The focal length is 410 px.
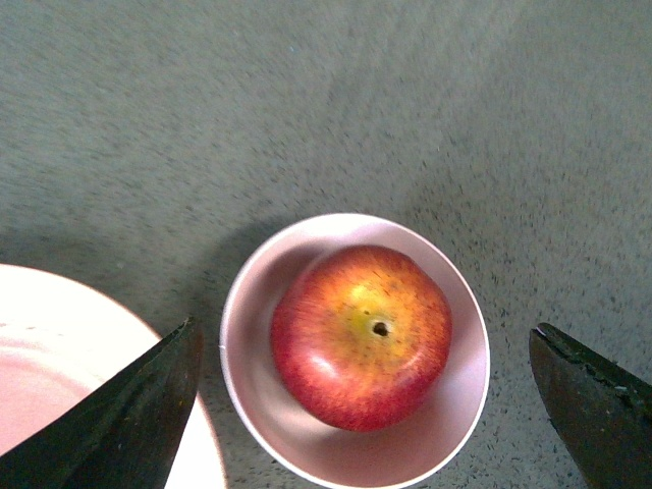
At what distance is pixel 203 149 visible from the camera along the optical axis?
0.252 meters

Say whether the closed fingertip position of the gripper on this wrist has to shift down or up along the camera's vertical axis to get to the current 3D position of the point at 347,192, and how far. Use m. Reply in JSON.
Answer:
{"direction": "up", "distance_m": 0.059}

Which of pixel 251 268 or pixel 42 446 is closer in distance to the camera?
pixel 42 446

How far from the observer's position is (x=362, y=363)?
0.500 feet

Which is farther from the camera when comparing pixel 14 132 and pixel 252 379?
pixel 14 132

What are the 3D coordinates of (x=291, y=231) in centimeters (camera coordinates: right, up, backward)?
(-1.5, 0.9, -18.6)

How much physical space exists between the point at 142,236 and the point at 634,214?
34.5cm

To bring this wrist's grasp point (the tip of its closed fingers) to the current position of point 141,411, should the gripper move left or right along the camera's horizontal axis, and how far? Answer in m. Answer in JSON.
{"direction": "left", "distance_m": 0.042}

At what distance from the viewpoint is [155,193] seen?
0.761ft

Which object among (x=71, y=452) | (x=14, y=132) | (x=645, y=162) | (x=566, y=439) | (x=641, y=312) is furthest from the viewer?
(x=645, y=162)

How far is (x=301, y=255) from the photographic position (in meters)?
0.198

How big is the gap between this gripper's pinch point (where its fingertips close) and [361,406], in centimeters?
6.4

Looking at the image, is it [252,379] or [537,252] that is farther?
[537,252]

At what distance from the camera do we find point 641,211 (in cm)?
30.9

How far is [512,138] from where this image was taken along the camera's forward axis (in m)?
0.316

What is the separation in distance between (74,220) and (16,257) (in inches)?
1.23

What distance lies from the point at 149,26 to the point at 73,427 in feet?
1.010

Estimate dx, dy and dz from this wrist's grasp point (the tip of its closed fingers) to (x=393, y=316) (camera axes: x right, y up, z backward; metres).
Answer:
(0.018, -0.004, -0.057)

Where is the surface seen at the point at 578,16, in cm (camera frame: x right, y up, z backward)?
(26.7, 24.7, -42.6)

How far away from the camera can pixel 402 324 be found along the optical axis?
0.519 ft

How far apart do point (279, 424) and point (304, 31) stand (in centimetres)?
29.0

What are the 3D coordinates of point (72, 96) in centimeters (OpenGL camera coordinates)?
(-15.7, 9.6, -25.1)

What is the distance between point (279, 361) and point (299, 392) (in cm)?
1.5

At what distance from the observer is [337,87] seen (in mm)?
301

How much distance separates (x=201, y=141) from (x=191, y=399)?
19.7 cm

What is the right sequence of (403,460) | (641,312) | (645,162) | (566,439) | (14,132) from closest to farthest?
(566,439)
(403,460)
(14,132)
(641,312)
(645,162)

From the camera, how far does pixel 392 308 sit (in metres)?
0.160
